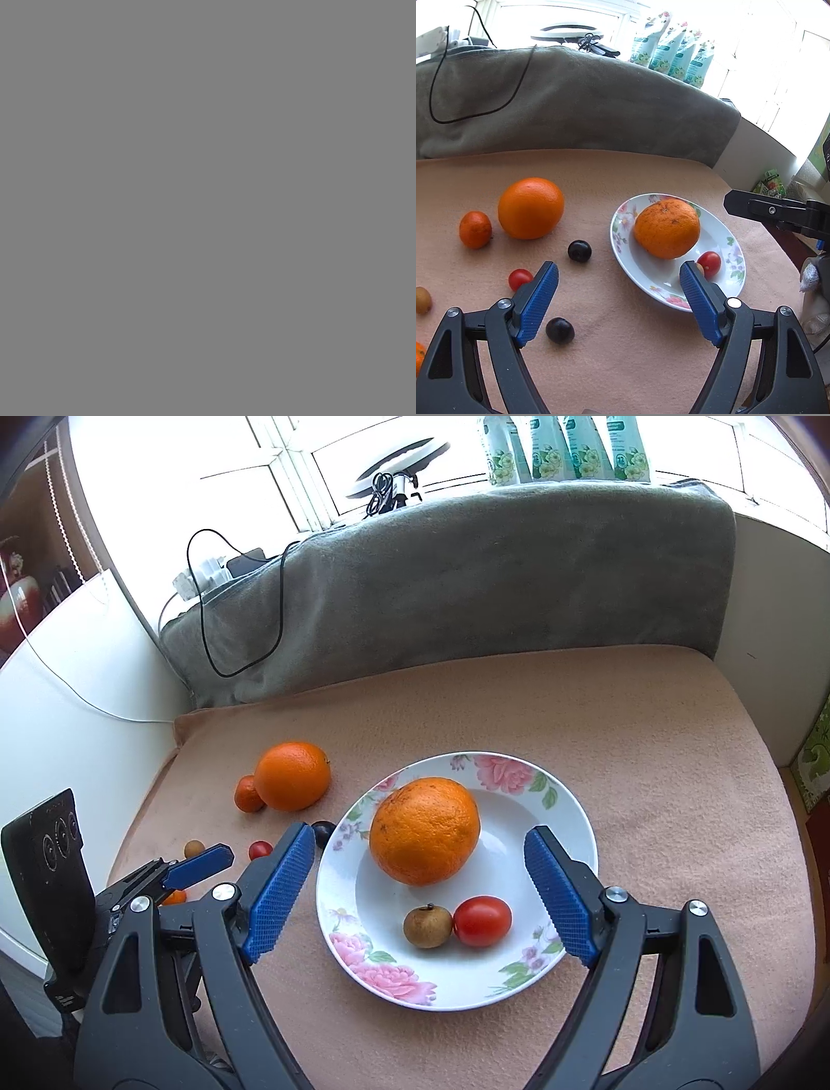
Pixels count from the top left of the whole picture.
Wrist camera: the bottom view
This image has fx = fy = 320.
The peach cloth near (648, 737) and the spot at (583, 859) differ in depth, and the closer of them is the spot at (583, 859).
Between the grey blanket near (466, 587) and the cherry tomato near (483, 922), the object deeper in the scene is the grey blanket.
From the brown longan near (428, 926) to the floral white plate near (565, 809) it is 4.3 inches.
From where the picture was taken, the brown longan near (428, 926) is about 6.3 inches away.
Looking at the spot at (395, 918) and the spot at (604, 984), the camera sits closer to the spot at (604, 984).
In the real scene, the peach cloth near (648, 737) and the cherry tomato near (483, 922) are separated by 7.8 inches, point to point.
